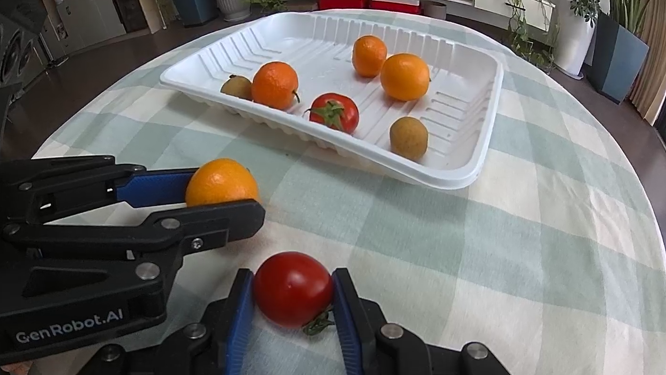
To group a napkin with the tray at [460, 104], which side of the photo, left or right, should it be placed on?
right
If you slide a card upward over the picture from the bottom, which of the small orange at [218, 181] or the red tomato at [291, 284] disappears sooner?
the red tomato
